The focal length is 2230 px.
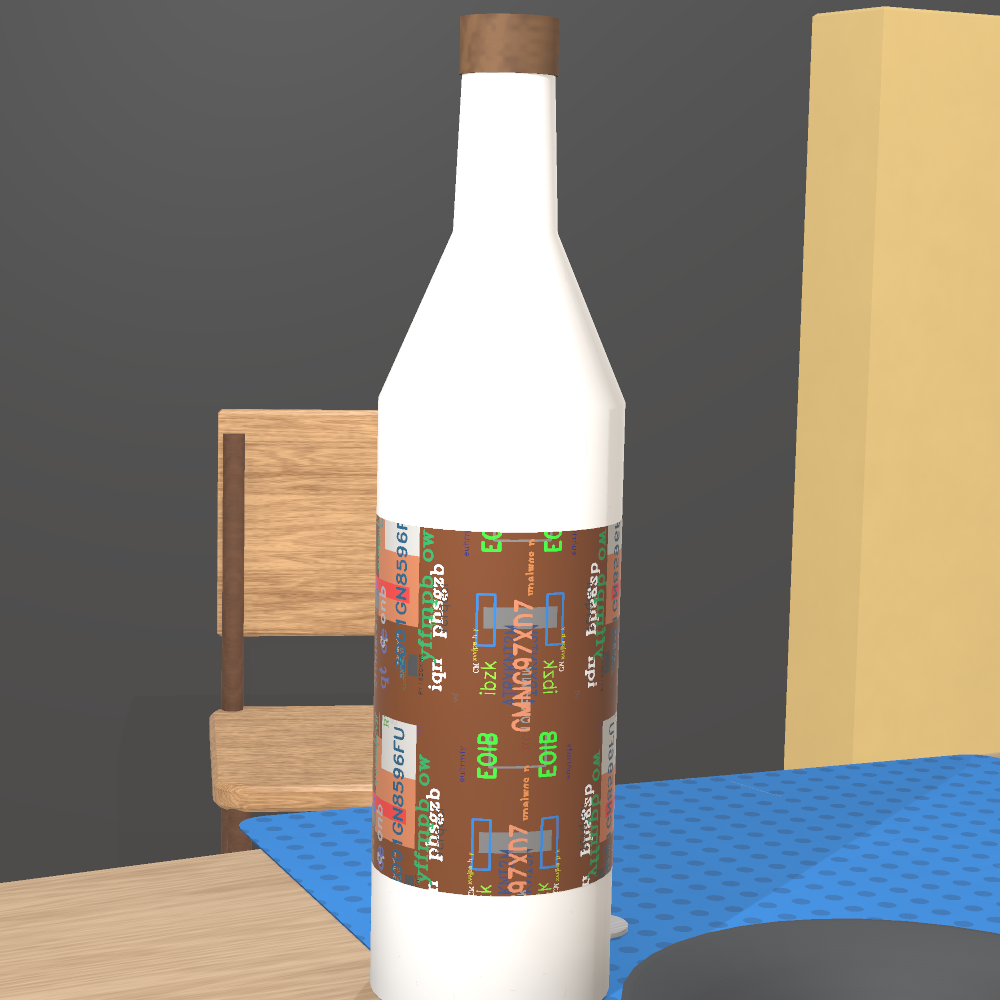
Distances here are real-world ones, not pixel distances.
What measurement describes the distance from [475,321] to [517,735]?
12.3 centimetres

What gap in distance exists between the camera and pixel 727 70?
3.04 metres

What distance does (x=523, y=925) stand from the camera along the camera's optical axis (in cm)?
66.8

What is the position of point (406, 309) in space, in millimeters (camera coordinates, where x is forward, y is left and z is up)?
(3026, 127, 259)

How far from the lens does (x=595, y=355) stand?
66.9cm

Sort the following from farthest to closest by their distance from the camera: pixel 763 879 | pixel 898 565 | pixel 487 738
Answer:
pixel 898 565, pixel 763 879, pixel 487 738

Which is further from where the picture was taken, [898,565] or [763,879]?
[898,565]

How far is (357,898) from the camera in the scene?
79.2cm

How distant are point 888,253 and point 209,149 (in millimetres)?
903

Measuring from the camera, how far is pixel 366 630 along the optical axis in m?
2.90

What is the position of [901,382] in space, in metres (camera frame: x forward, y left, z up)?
(2.835, -0.511, 0.150)

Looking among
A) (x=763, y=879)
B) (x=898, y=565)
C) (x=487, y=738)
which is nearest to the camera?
(x=487, y=738)

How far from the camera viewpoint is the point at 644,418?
3092mm

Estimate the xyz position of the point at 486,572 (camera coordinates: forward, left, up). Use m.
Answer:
(0.654, 0.004, -0.021)

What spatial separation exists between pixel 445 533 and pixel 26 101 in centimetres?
240.4

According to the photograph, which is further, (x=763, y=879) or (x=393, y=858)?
(x=763, y=879)

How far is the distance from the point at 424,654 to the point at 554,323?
106 mm

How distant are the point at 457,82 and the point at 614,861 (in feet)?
7.43

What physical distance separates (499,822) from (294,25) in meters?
2.42

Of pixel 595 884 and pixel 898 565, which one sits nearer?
pixel 595 884

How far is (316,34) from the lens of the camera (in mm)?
2962

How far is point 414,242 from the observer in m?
3.02

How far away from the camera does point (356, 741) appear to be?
2.73 meters
